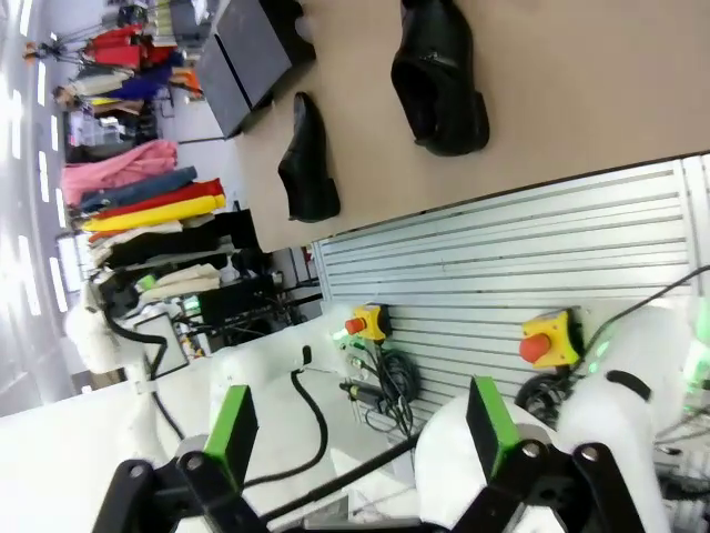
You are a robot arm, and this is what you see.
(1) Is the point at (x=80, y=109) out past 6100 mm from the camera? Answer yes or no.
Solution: no
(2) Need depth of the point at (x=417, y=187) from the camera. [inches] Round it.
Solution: 24 in
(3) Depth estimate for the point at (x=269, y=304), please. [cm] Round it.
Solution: 337 cm
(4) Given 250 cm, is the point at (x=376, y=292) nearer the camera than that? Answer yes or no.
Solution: yes
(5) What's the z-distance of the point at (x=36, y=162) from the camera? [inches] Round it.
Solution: 138 in
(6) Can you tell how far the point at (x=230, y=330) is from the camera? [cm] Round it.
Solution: 342 cm
